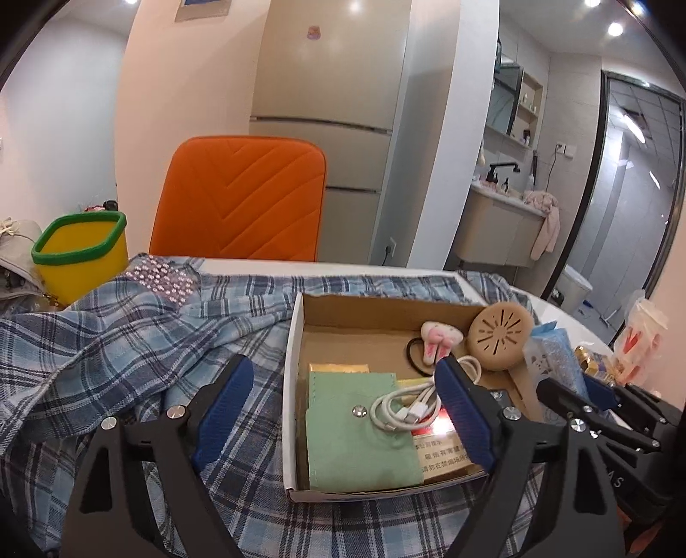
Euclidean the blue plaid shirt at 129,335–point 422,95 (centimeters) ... 146.0
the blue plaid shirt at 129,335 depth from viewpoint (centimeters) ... 16.9
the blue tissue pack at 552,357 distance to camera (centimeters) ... 13.5
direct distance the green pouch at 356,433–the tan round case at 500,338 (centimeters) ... 19.1
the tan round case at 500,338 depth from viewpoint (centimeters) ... 24.4
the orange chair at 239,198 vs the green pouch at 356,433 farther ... orange chair
